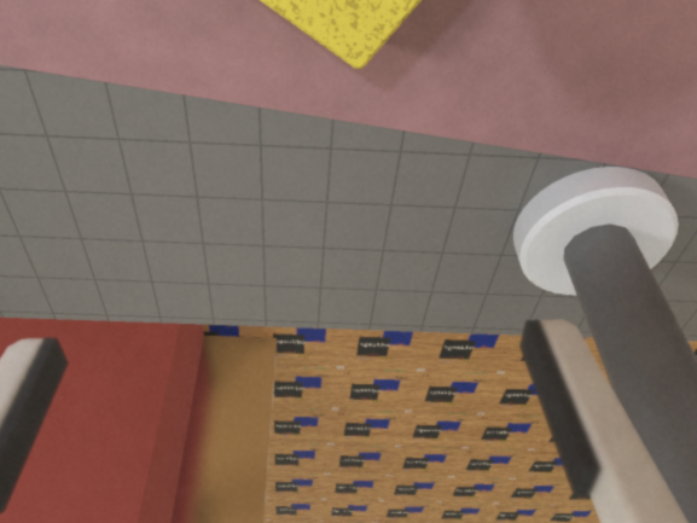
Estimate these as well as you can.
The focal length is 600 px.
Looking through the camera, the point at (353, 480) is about 110.0 in away.
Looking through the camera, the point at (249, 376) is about 73.7 in away.
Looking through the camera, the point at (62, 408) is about 53.7 in away.
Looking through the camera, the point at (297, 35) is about 11.1 in away.
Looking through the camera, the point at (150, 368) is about 57.5 in away.
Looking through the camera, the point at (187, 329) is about 66.0 in away.
